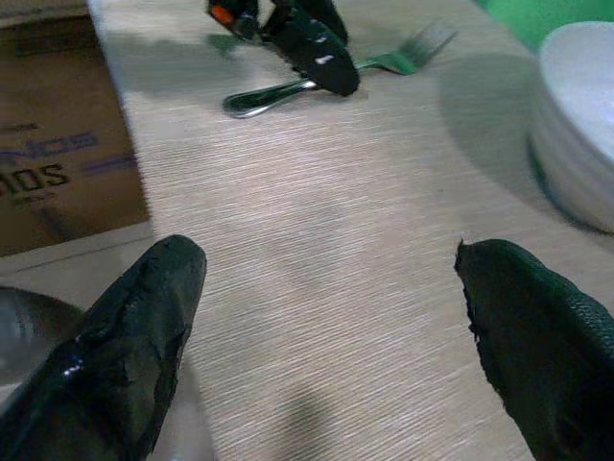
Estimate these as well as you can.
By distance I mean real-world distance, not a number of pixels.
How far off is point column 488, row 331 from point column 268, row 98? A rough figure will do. 198 millimetres.
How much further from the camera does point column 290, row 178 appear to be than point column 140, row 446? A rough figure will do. 148 millimetres.
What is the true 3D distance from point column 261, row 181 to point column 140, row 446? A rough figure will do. 157 millimetres.
